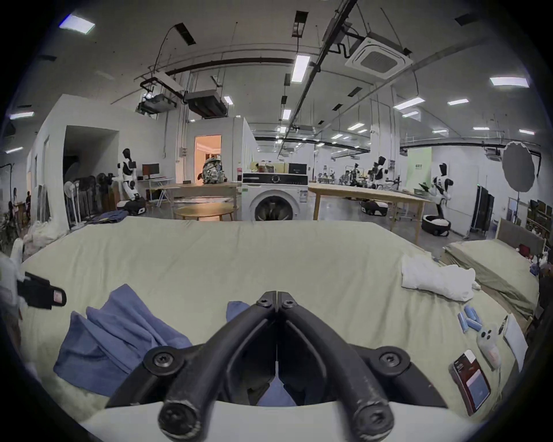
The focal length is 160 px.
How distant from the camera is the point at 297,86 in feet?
19.437

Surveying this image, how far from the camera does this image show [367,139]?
6708mm

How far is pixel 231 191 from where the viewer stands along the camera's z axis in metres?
1.532

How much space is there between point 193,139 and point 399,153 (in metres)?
8.374

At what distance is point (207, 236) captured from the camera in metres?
0.677

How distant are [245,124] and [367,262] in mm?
7132

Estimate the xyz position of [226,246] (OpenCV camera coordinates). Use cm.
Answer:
(-18.8, 9.6, 59.2)

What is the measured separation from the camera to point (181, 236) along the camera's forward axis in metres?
0.657

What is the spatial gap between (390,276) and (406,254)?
0.223 meters

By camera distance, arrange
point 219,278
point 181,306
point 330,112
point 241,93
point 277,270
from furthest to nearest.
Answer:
1. point 330,112
2. point 241,93
3. point 277,270
4. point 219,278
5. point 181,306

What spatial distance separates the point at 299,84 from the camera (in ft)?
18.925

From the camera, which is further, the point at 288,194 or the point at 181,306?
the point at 288,194

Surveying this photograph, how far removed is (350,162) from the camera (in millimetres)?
6935

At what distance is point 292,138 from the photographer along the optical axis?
7.331 metres

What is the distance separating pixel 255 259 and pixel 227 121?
21.780 feet

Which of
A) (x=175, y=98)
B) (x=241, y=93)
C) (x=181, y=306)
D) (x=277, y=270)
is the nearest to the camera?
(x=181, y=306)

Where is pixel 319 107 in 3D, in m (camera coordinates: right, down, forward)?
(2.345, -6.124, 7.286)

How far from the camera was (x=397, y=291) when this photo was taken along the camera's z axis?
1.126 feet

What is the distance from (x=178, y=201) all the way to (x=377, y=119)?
793.3 centimetres

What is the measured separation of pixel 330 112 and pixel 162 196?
8.853 m

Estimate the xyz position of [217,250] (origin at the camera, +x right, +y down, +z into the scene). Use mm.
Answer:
(-210, 106, 560)

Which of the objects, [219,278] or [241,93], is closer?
[219,278]

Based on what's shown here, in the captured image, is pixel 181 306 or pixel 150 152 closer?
pixel 181 306
